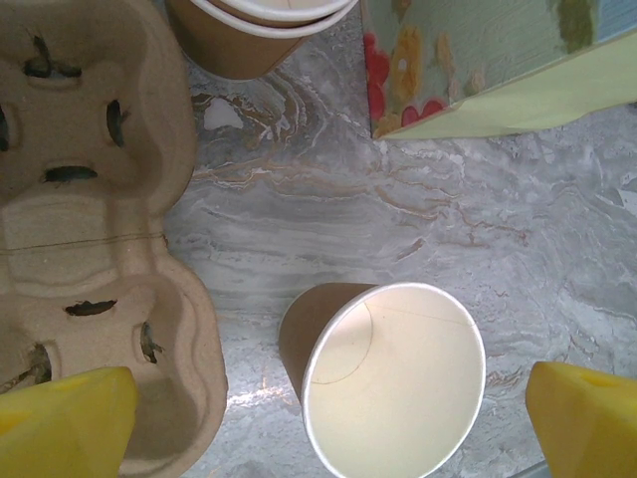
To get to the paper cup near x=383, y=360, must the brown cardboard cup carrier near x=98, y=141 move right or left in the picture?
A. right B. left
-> A
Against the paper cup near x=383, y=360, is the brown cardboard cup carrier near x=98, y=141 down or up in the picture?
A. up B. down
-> A
